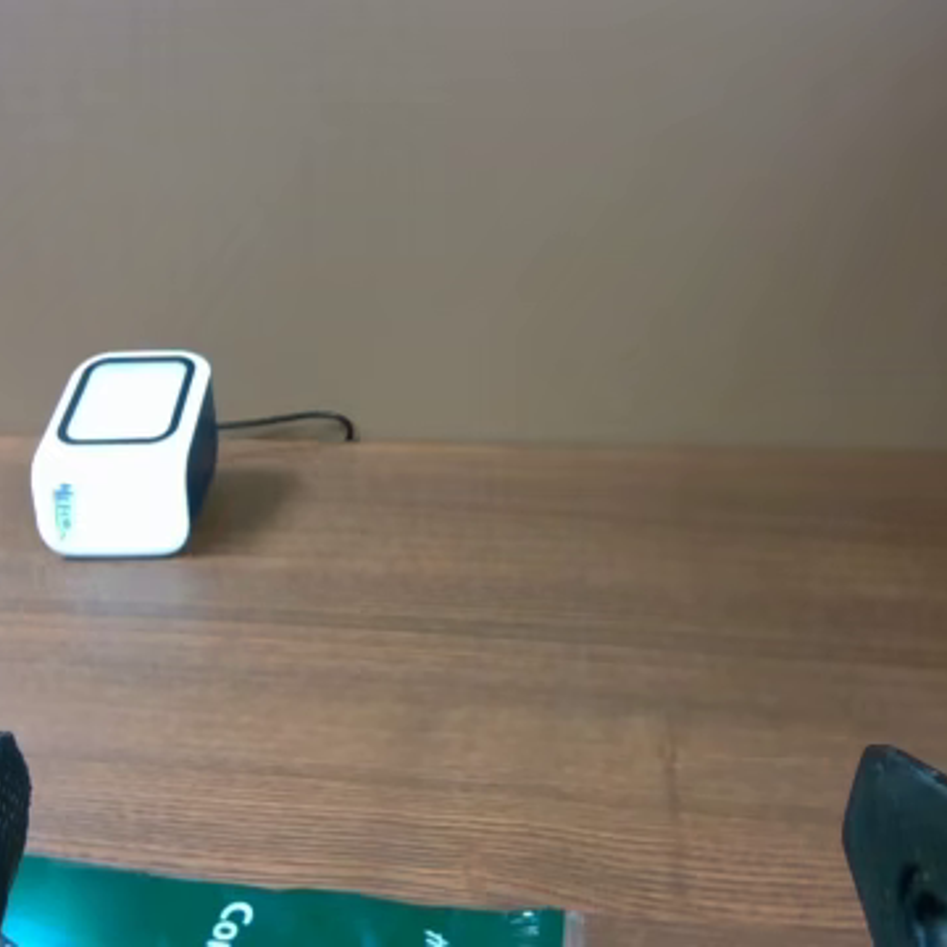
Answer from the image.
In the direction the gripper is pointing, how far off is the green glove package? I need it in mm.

Depth-wise, along the approach, the green glove package lies in front of the fingers by 122 millimeters.

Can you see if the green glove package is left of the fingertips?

yes

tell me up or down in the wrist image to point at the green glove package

In the camera picture, the jaws need to travel toward the green glove package by going down.

